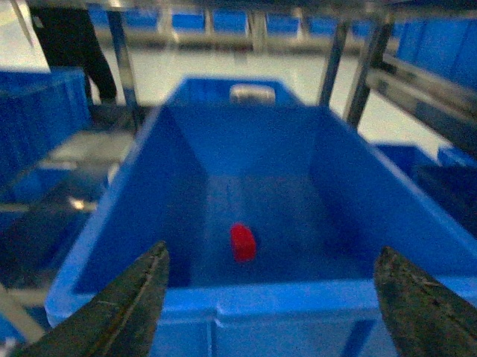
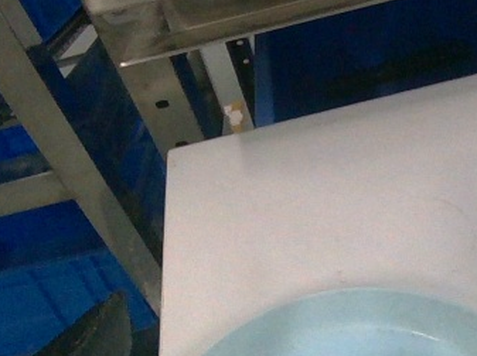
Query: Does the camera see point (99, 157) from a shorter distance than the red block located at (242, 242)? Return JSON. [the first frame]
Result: {"answer": false}
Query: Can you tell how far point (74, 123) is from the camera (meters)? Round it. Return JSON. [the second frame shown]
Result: {"answer_m": 0.49}
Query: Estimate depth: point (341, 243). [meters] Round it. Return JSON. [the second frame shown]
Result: {"answer_m": 0.30}
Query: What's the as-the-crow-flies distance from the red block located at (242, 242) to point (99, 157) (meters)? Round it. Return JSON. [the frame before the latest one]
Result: {"answer_m": 0.46}
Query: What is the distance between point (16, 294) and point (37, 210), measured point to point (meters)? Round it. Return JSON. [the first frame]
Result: {"answer_m": 0.14}
